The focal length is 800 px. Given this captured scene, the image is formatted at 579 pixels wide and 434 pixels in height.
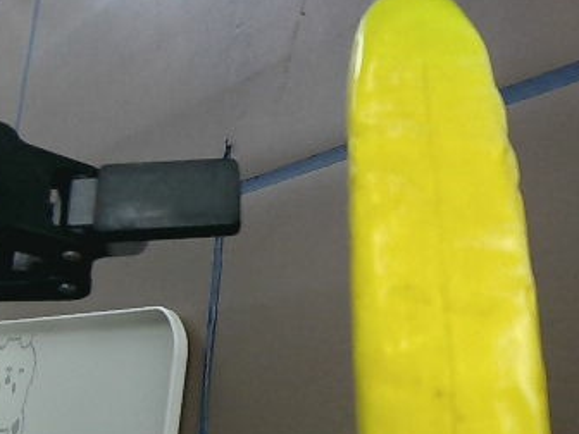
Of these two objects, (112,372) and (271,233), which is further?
(112,372)

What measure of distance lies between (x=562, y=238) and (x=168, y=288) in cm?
32.7

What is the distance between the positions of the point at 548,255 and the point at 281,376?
18.9 cm

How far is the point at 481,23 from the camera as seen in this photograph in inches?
16.00

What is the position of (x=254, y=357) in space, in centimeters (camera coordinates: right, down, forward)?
(-2.1, 8.6, 49.3)

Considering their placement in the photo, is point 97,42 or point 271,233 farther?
point 97,42

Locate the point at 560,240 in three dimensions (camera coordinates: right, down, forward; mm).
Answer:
(119, 10, 340)

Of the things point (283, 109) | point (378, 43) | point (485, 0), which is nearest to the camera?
point (378, 43)

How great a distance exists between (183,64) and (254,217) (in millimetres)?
182

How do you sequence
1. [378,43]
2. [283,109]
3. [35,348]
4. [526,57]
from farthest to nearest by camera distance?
[35,348] > [283,109] > [526,57] > [378,43]

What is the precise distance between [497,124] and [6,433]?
0.709 m

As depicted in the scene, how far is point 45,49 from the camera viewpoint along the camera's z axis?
2.933 ft

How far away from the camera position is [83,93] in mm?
788

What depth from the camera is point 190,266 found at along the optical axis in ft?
1.877

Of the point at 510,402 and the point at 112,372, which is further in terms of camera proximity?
the point at 112,372

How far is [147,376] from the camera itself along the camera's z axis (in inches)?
22.80

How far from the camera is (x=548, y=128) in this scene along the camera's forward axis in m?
0.358

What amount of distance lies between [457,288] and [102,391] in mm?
549

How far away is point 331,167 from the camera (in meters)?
0.475

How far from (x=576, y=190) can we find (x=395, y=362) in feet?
0.826

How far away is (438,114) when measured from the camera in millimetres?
127

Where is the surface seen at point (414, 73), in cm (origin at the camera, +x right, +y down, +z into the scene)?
(2.1, -2.4, 13.1)

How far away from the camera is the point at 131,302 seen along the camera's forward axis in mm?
626
